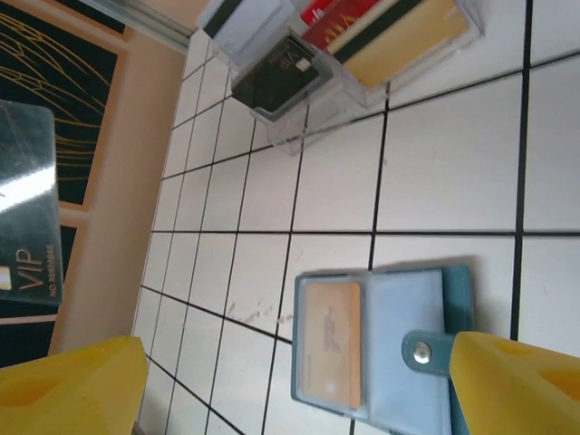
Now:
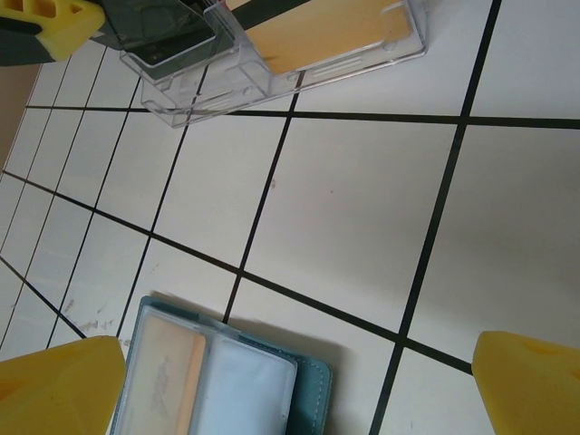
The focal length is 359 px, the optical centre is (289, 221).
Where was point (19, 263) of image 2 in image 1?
[180, 292]
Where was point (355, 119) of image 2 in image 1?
[439, 97]
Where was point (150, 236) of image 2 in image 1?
[291, 234]
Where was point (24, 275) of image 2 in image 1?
[187, 300]
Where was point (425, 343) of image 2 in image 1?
[540, 228]
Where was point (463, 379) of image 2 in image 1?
[576, 242]
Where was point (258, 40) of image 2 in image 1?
[352, 68]
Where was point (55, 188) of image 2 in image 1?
[200, 228]
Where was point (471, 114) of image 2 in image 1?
[531, 63]
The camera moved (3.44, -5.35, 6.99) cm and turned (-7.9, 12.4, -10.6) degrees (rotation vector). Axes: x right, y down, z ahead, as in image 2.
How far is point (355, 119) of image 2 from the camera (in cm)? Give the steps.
In image 1: (439, 97)
Lens distortion: small
With the camera's turn undone = (439, 97) rotated by (7.9, -12.4, 10.6) degrees = (383, 73)
Parallax in y = 73 − 119 = -46 px
Pixels from centre = 73 − 221 = -148 px
Depth = (focal length × move down − pixels from centre × move ahead) / parallax = (359 × (-5.35) − (-148) × 6.99) / (-46) = (-1920.65 − (-1034.52)) / (-46) = -886.13 / (-46) = 19.3 cm
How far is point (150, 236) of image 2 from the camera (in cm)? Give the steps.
In image 1: (291, 234)
Lens distortion: small
With the camera's turn undone = (291, 234) rotated by (7.9, -12.4, 10.6) degrees = (214, 177)
Parallax in x = 214 − 150 = 64 px
Pixels from centre = 214 − 289 = -75 px
Depth = (focal length × move right − pixels from centre × move ahead) / parallax = (359 × 3.44 − (-75) × 6.99) / 64 = (1234.96 − (-524.25)) / 64 = 1759.21 / 64 = 27.5 cm
